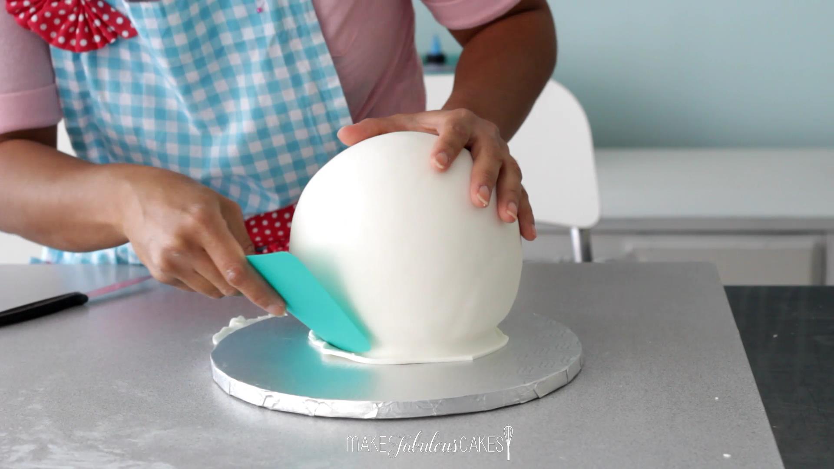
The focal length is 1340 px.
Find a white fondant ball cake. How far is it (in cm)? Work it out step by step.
Location: (409, 250)
Opposite edges: (331, 160), (494, 349)
Size in the image = sqrt((494 - 331)^2 + (349 - 160)^2) = 250 px
Actual size: about 17.6 cm
Depth = focal length * actual size / size in the image = 1340 * 17.6 / 250 = 94.3 cm
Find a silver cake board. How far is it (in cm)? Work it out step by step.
Location: (391, 388)
Opposite edges: (213, 375), (579, 371)
Size in the image = sqrt((579 - 213)^2 + (375 - 371)^2) = 366 px
Actual size: about 25.0 cm
Depth = focal length * actual size / size in the image = 1340 * 25.0 / 366 = 91.5 cm
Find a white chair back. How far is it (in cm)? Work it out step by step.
Location: (549, 154)
Opposite edges: (450, 74), (599, 218)
Size in the image = sqrt((599 - 450)^2 + (218 - 74)^2) = 207 px
Actual size: about 28.7 cm
Depth = focal length * actual size / size in the image = 1340 * 28.7 / 207 = 185.8 cm
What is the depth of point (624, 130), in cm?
254.9
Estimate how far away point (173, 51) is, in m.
1.15
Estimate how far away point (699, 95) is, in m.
2.48
